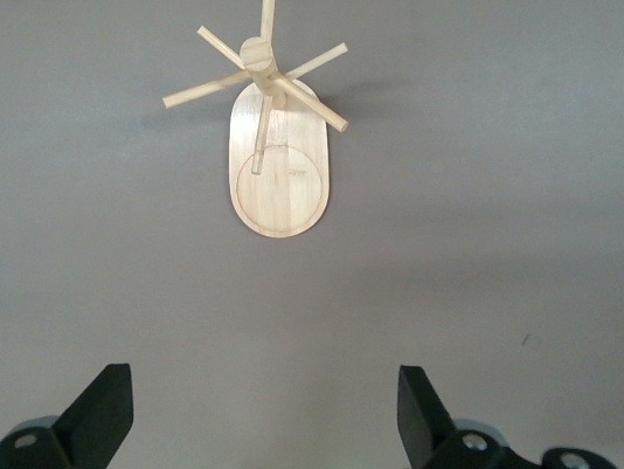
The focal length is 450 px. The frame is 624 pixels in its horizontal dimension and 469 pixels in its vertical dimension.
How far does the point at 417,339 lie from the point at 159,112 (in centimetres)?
49.0

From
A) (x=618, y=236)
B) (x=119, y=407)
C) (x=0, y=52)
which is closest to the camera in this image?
(x=119, y=407)

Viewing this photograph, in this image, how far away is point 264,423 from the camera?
0.691 metres

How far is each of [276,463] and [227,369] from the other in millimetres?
171

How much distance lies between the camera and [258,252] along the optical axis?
64.7 centimetres

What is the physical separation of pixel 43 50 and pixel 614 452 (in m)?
1.014

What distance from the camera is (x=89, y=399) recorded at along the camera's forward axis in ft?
0.405

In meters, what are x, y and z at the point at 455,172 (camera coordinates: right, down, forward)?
(0.198, -0.086, 0.635)

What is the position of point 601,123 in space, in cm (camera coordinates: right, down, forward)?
(39.6, -15.3, 62.9)

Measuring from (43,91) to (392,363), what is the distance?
0.627 meters

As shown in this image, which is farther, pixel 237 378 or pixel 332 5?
pixel 237 378

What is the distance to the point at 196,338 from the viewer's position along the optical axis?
0.666m

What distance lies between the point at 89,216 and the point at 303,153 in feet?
1.041

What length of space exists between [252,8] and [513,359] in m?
0.621

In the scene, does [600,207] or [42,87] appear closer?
[42,87]

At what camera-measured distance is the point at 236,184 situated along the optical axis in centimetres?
62.1

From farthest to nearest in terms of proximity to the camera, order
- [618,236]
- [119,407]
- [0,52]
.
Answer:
[618,236], [0,52], [119,407]

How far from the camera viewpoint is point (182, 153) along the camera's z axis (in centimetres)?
62.1

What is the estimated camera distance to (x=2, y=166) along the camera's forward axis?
0.615 m

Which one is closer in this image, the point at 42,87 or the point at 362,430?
the point at 42,87

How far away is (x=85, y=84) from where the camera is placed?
0.600 meters

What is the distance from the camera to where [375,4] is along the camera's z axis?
595 mm

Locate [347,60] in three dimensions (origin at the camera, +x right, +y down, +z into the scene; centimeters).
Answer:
(4.8, -23.5, 60.6)
